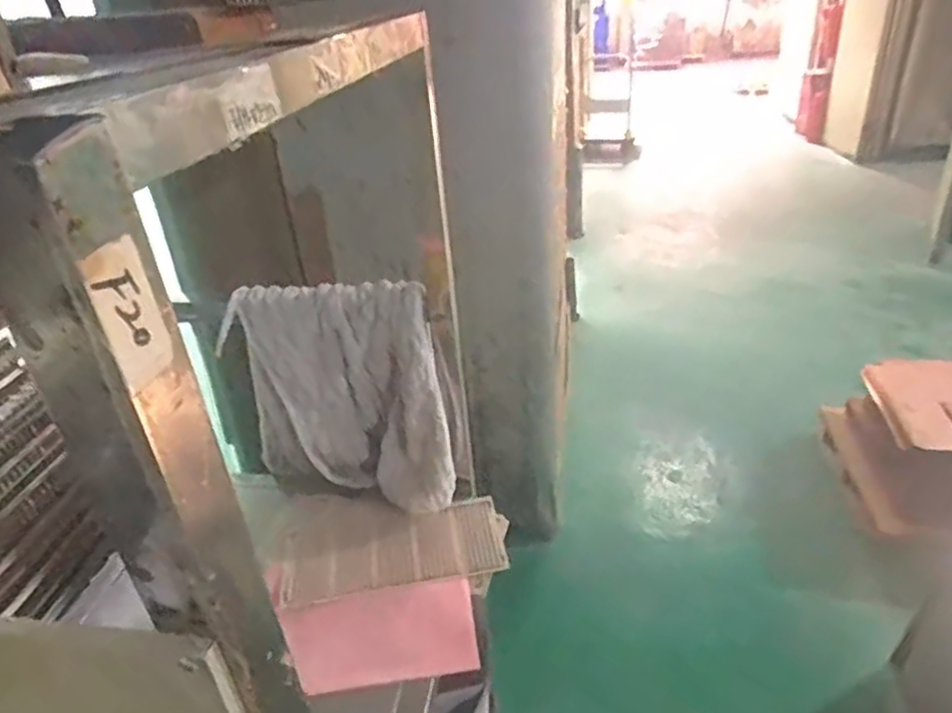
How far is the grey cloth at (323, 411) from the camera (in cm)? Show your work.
Edges: (216, 356), (436, 356)
Actual size ≈ 35.5 cm
Apparent size = 436 - 216 = 220 px
Focal length ≈ 660 px
Distance from the camera = focal length · actual size / apparent size = 660 · 35.5 / 220 = 106.5 cm
